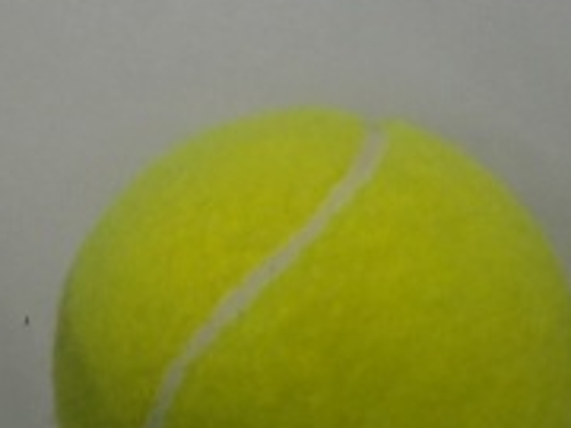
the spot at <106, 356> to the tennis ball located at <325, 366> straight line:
2.4 centimeters
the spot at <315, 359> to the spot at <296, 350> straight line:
0.2 centimeters
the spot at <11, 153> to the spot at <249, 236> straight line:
10.6 centimeters
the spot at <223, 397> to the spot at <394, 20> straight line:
11.0 centimeters
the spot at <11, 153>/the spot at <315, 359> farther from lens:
the spot at <11, 153>
